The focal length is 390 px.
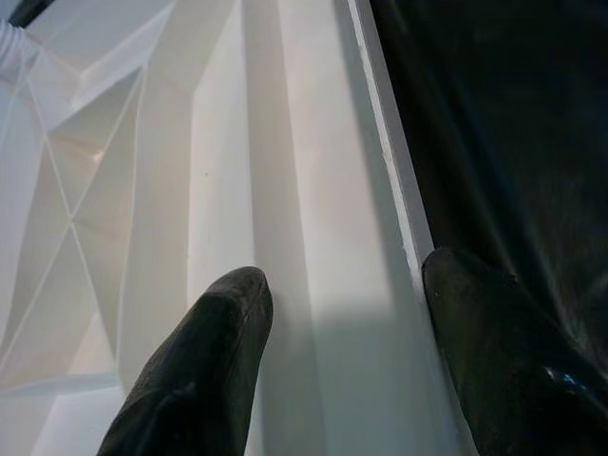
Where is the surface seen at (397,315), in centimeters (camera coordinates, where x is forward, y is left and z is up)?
(11.1, -2.6, -2.5)

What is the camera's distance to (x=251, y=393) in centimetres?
8.2

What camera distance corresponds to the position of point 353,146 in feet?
0.482

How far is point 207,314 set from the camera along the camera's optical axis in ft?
0.238

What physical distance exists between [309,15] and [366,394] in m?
0.163

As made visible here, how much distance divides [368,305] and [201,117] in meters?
0.124

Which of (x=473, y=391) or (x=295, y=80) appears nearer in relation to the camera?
(x=473, y=391)

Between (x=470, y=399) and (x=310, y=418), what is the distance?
5.7 cm

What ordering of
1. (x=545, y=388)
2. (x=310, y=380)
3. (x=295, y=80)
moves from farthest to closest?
1. (x=295, y=80)
2. (x=310, y=380)
3. (x=545, y=388)

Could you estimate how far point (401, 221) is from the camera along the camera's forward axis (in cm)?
11.7

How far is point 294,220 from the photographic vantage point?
0.150 m

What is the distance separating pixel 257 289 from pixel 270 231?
0.191 feet

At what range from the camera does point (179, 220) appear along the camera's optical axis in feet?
0.546

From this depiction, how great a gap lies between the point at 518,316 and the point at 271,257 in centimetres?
9.2

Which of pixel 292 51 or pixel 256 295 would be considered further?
pixel 292 51

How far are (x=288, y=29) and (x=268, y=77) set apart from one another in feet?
0.090

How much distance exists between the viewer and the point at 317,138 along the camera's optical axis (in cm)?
15.8

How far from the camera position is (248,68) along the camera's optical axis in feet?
0.582

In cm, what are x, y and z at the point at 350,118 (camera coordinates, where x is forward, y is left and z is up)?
(15.2, -1.7, 4.3)

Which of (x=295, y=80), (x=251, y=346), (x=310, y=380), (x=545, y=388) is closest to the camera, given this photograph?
(x=545, y=388)

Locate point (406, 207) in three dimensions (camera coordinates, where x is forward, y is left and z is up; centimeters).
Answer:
(12.1, -3.1, 0.6)

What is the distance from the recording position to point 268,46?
0.182 metres
